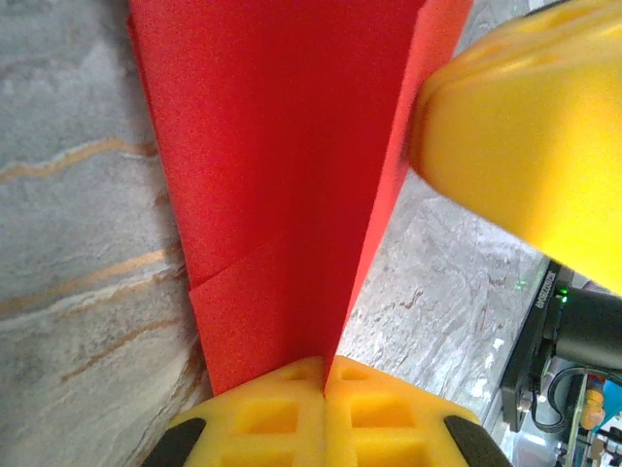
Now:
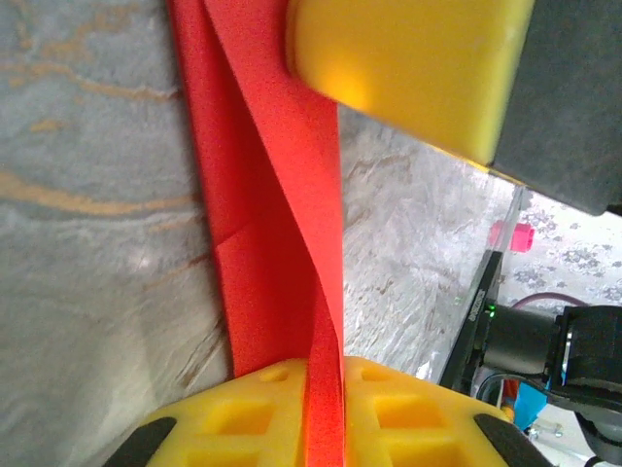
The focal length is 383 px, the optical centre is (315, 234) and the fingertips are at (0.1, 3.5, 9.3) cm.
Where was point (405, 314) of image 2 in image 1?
[445, 322]
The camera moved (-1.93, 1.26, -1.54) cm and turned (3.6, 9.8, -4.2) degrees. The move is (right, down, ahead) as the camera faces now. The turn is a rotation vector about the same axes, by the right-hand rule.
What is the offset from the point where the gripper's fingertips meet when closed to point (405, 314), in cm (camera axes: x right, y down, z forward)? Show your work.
Match in image 1: (445, 322)
Lens distortion: small
With the camera's turn undone = (445, 322) rotated by (-3.6, -9.8, 4.2) degrees = (370, 350)
Shift in y = 350 − 314 = 36 px
Pixels from centre = 350 − 234 = 116 px
Depth = (focal length × move down − pixels from centre × move ahead) / shift = (383 × 1.26 − 116 × (-1.54)) / 36 = (482.58 − (-178.64)) / 36 = 661.22 / 36 = 18.4 cm
Right of the camera = (x − centre x) × depth / focal length = (405 − 315) × 18.4 / 383 = 4.3 cm
Down from the camera = (y − centre y) × depth / focal length = (314 − 234) × 18.4 / 383 = 3.8 cm
Offset = (right, down, depth) − fingertips = (4.3, 3.8, 18.4) − (0.1, 3.5, 9.3) = (4.2, 0.3, 9.1) cm
Between the fingers? no
